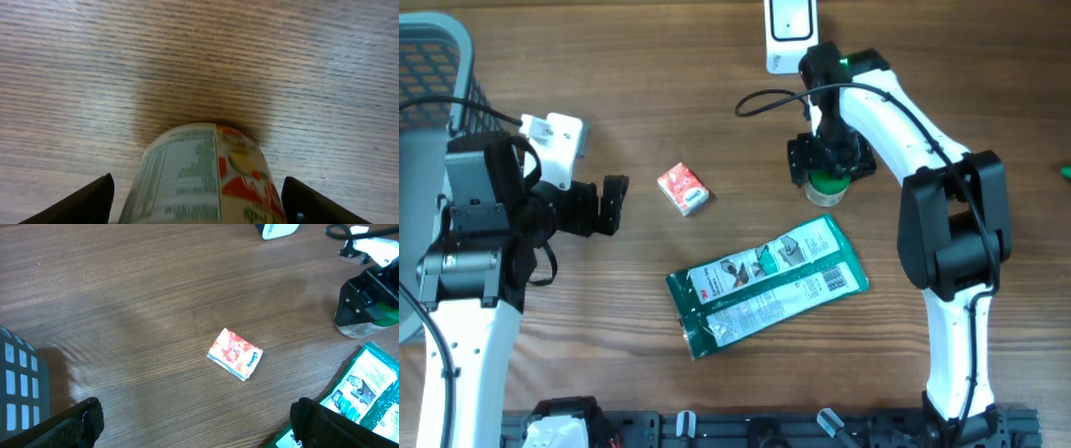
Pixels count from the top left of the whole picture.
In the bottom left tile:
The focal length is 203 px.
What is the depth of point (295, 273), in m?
0.412
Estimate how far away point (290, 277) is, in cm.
40.8
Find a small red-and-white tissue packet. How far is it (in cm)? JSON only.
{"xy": [235, 353], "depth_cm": 31.6}
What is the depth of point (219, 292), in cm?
38.4
